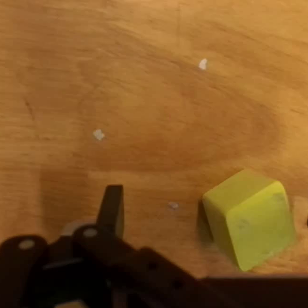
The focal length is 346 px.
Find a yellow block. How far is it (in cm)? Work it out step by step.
Location: (250, 221)
Endpoints: (227, 178), (274, 255)
Apparent size = √((274 − 227)² + (255 − 178)²) = 90 px
Real size ≈ 4.3 cm
Distance = focal length × real size / apparent size = 346 × 4.3 / 90 = 16.5 cm
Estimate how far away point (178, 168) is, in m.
0.177
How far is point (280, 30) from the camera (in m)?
0.175
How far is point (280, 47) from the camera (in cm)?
17.6
